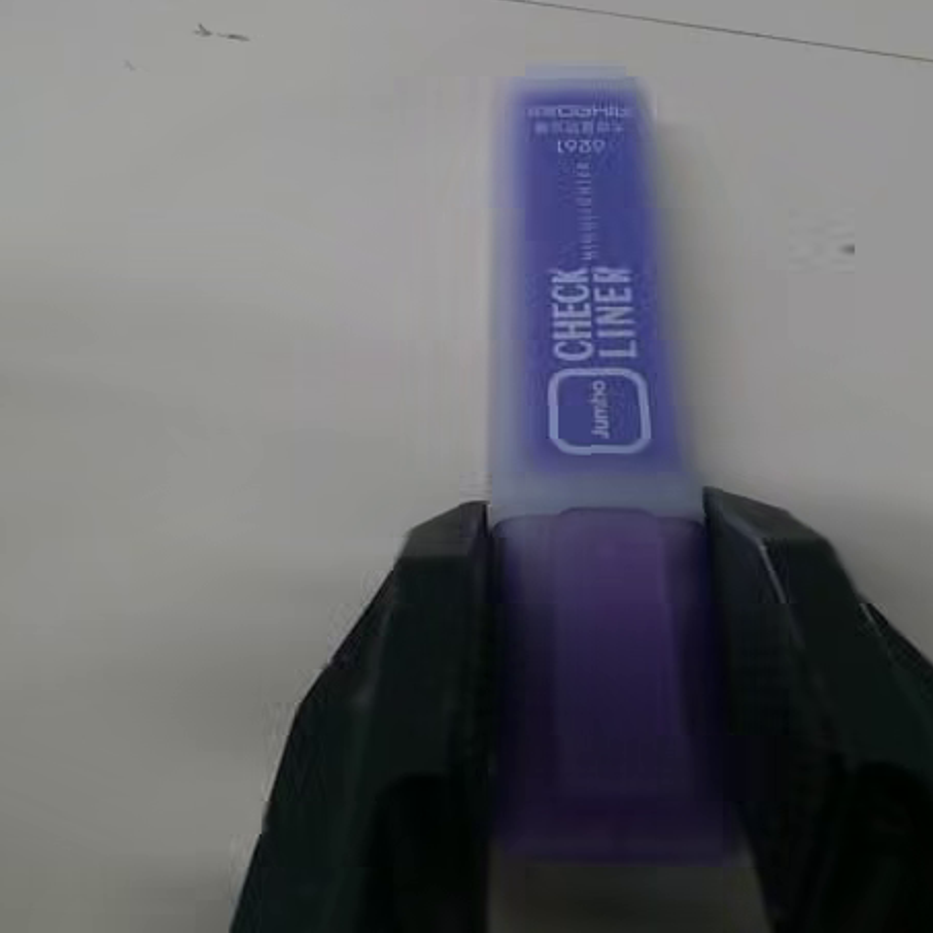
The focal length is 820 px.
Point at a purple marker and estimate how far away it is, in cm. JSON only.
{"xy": [610, 746], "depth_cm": 7.5}
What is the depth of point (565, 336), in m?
0.098
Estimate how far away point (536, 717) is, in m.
0.076
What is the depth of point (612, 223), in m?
0.107
